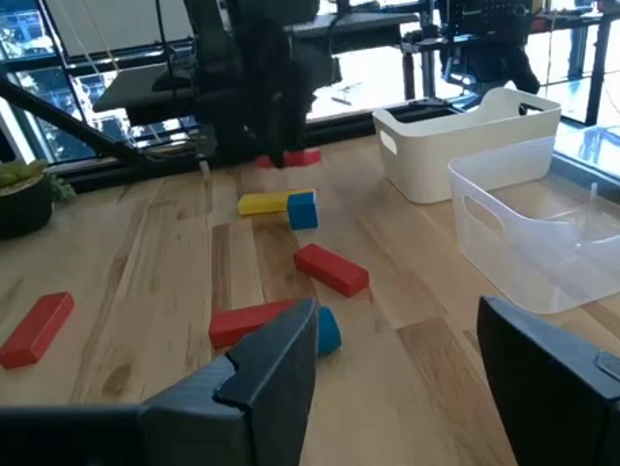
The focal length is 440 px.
Input: What depth does the camera see pixel x=392, y=137 at?
A. 216.0 cm
B. 48.5 cm
C. 455.5 cm
D. 102.4 cm
Output: B.
Input: Please give distance of pixel x=476, y=391 from pixel x=392, y=137.
A. 30.6 cm
B. 46.6 cm
Output: A.
Input: is pixel x=38, y=23 behind pixel x=463, y=155 depth-wise
A. Yes
B. No
Output: A.
Input: Along the viewing direction, how far away is pixel x=476, y=391?
A. 54.5 cm
B. 25.8 cm
Output: B.
Input: Of pixel x=21, y=390 and pixel x=300, y=348, which has the smaller depth?
A. pixel x=300, y=348
B. pixel x=21, y=390
Output: A.
Input: What depth does the camera see pixel x=33, y=250 at?
A. 119.2 cm
B. 54.7 cm
C. 25.1 cm
Output: B.
Input: How distant is pixel x=463, y=155 from pixel x=33, y=250?
A. 76.2 cm
B. 50.5 cm
C. 114.8 cm
D. 173.0 cm
Output: B.
Input: I'm wondering how far pixel x=300, y=348 is from pixel x=21, y=390.
A. 33.6 cm
B. 72.8 cm
Output: A.
